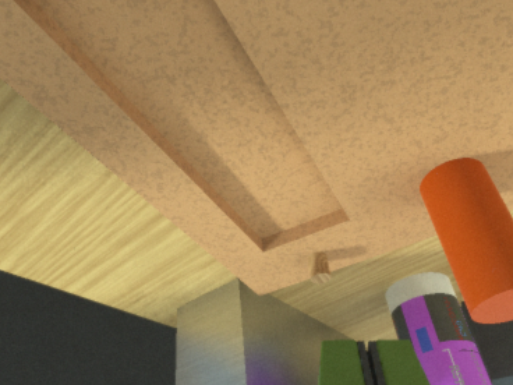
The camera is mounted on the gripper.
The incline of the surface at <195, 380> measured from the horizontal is 90 deg.
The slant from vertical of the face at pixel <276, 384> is 0 deg.
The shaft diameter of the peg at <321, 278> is 1.0 centimetres.
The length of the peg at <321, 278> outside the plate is 1.3 centimetres.
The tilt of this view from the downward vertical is 49 deg.
